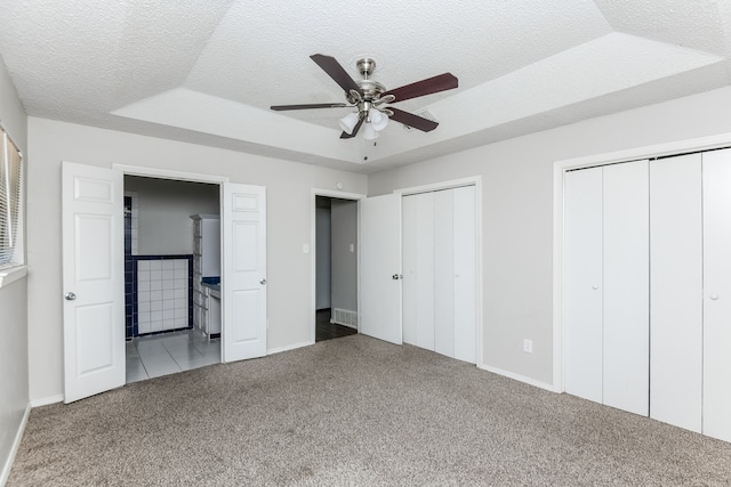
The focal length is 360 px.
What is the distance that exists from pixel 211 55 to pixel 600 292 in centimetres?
351

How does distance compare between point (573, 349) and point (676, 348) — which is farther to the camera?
point (573, 349)

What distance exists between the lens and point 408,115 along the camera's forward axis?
2449mm

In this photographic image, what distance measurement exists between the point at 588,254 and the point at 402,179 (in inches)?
92.4

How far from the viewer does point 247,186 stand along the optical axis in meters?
3.99

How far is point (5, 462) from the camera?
78.4 inches

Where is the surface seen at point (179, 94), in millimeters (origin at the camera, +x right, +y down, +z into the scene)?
(-1583, -1276, 3076)

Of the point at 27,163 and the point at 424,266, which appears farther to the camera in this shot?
the point at 424,266

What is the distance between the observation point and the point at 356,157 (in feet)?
14.8

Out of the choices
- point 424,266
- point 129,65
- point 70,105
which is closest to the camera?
point 129,65

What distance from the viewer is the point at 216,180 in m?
3.88

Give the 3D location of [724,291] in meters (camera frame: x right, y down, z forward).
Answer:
(2.39, 0.32, 2.40)

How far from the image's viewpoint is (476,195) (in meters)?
3.79

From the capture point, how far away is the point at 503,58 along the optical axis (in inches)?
103

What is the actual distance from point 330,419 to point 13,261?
2425mm

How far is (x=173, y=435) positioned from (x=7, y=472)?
81cm

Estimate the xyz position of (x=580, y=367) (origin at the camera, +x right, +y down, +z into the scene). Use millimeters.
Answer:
(1842, 1065, 3086)

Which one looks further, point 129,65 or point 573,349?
point 573,349

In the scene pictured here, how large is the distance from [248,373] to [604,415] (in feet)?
10.2

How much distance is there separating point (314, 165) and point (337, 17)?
263cm

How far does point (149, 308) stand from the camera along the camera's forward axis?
508cm

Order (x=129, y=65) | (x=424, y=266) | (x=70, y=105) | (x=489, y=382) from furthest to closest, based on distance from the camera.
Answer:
(x=424, y=266), (x=489, y=382), (x=70, y=105), (x=129, y=65)

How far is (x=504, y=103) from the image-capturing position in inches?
117
